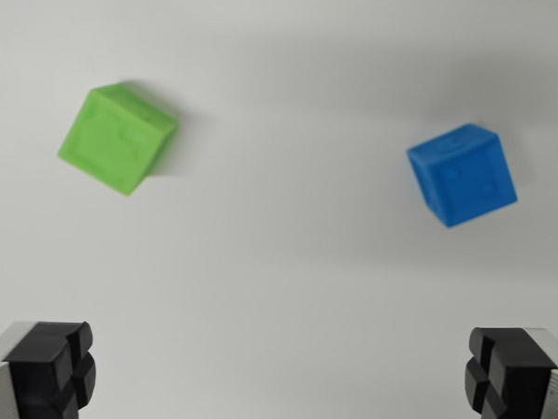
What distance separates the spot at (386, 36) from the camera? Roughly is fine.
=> 36 cm
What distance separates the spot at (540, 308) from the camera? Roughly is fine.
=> 43 cm
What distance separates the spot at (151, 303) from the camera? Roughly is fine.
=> 43 cm
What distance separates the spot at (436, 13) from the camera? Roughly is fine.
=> 36 cm
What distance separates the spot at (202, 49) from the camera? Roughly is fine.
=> 36 cm
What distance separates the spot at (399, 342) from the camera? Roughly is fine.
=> 44 cm
